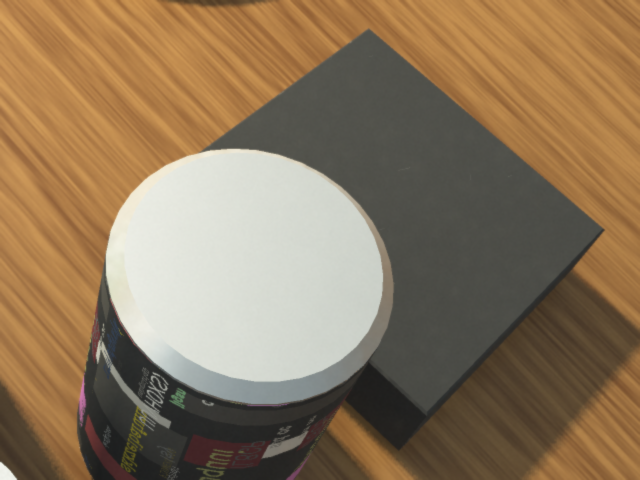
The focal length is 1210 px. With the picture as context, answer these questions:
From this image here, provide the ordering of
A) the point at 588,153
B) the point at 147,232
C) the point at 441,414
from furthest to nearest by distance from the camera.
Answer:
the point at 588,153 > the point at 441,414 > the point at 147,232

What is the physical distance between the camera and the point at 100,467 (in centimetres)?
36.0

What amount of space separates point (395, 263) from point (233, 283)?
0.119m

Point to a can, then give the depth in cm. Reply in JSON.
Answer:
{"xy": [229, 320], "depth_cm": 29.3}

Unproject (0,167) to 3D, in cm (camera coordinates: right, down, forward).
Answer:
(-11.3, -2.6, 42.8)

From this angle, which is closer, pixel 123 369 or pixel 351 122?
pixel 123 369

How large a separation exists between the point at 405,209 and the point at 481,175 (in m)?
0.035

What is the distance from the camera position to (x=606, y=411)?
1.429 feet

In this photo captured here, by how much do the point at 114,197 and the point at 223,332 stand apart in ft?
0.509

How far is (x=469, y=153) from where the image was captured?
44.1 centimetres

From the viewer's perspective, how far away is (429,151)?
437 mm

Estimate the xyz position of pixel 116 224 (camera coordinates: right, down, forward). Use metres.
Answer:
(-0.051, -0.004, 0.303)

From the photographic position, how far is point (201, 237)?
0.994 ft

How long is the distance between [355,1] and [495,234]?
139mm

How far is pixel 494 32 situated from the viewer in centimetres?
52.1

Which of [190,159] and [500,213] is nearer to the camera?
[190,159]

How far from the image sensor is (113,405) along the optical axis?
323mm

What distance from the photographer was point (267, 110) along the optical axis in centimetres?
42.9
